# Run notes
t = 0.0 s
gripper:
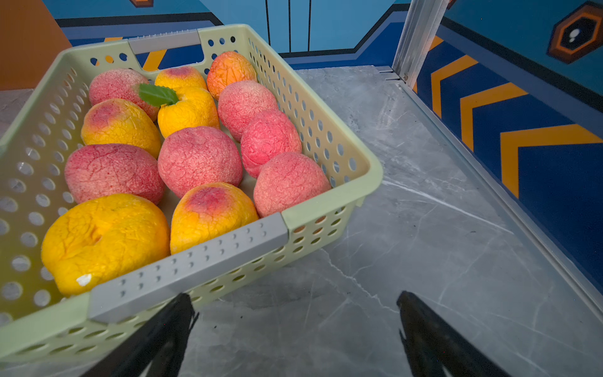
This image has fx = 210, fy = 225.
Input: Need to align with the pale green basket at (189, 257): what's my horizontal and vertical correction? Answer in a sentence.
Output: Move the gripper 4.5 centimeters to the left and 2.2 centimeters up.
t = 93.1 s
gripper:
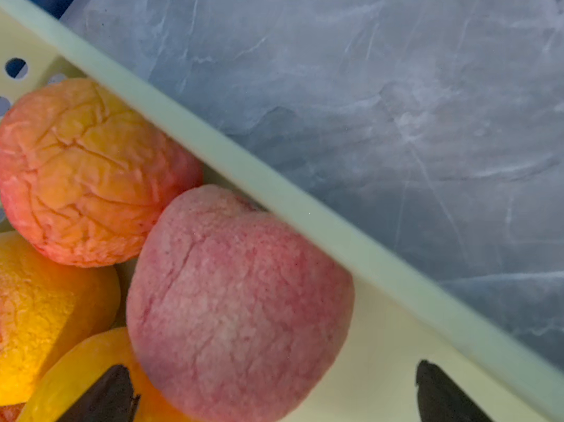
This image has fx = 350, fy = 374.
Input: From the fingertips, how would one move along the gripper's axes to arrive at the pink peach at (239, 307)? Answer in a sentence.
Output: Move 0.9 centimeters to the left, 2.5 centimeters up and 0.1 centimeters forward.
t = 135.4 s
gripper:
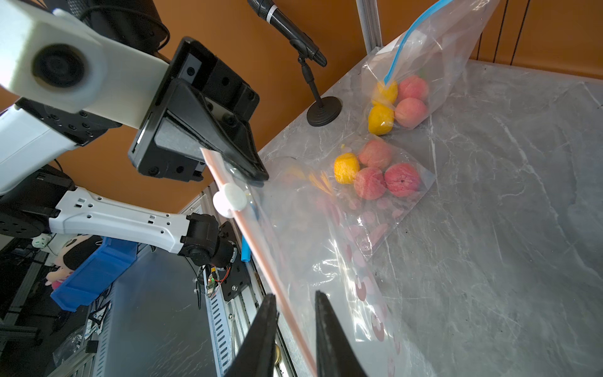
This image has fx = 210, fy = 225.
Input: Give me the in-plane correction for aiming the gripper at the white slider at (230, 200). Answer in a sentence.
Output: I'd say 3.6 centimeters to the left and 3.0 centimeters up.
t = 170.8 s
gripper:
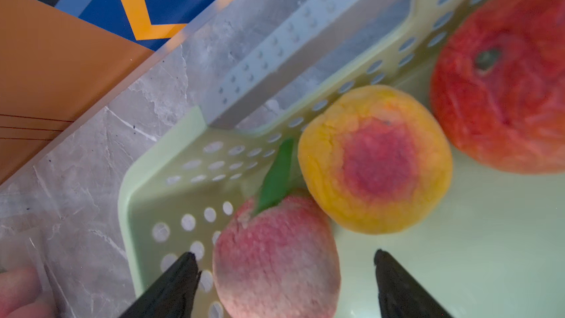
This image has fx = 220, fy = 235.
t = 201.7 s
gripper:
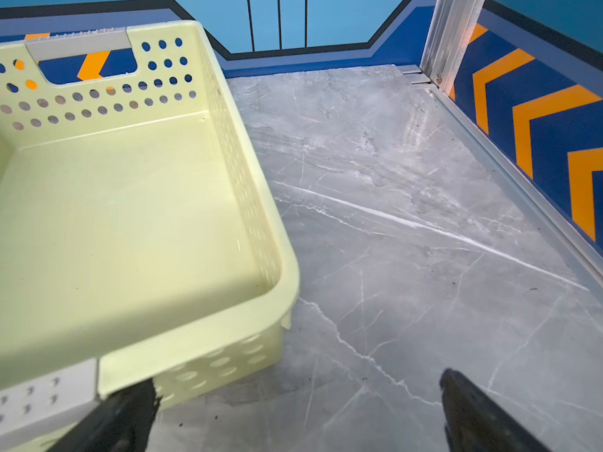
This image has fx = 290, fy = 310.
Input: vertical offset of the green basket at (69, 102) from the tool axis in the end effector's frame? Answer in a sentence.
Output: Go 6.1 centimeters up.
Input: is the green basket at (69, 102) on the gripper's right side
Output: No
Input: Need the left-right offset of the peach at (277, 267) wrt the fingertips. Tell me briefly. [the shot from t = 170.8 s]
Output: For the peach at (277, 267): 0.4 centimeters to the left.
